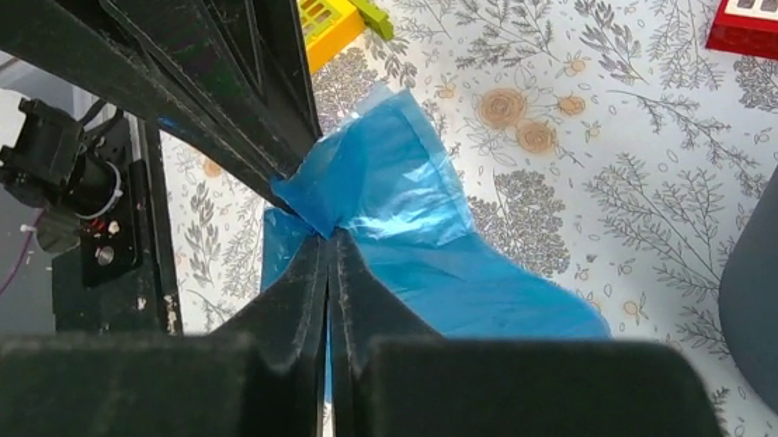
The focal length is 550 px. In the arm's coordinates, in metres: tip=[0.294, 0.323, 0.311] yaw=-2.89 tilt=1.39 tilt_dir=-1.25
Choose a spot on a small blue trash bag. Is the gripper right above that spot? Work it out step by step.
Small blue trash bag: at (379, 180)
Spot straight below the gripper: (480, 384)
Offset right in the picture ≈ 0.014 m, after correcting for the viewing angle (in raw pixels, the point is left of the landing spot)
Offset up in the picture ≈ 0.016 m
Picture right, in the arm's axes = (cos(yaw), sin(yaw)) = (cos(-2.89), sin(-2.89)) = (-0.969, -0.249)
Picture up, in the arm's axes = (-sin(yaw), cos(yaw)) = (0.249, -0.969)
Move = offset right × picture right + offset up × picture up = 0.014 × (-0.969, -0.249) + 0.016 × (0.249, -0.969) = (-0.010, -0.019) m
New position = tip + move = (0.294, 0.323) + (-0.010, -0.019) = (0.284, 0.304) m
Distance to move = √((-0.010)² + (-0.019)²) = 0.021 m
Lined up (within 0.02 m)? 0.021 ≥ 0.02, so no
